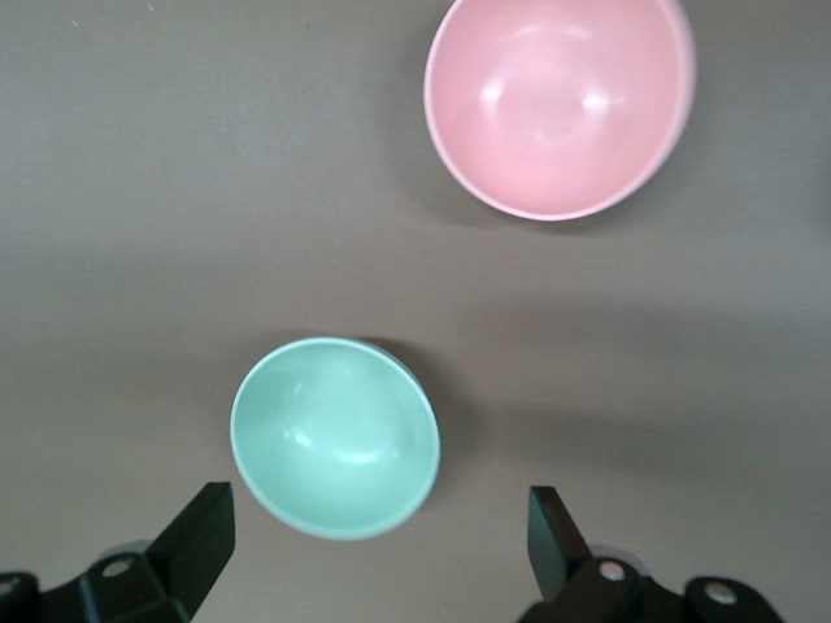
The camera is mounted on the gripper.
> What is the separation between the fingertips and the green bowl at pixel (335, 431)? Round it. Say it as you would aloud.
twenty centimetres
